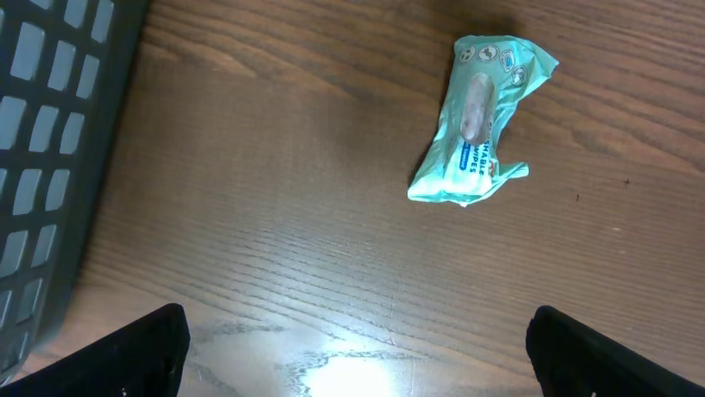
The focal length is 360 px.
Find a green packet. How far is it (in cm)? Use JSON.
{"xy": [502, 66], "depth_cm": 22.3}
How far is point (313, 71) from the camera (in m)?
0.266
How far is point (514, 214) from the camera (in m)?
0.270
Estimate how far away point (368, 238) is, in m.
0.272
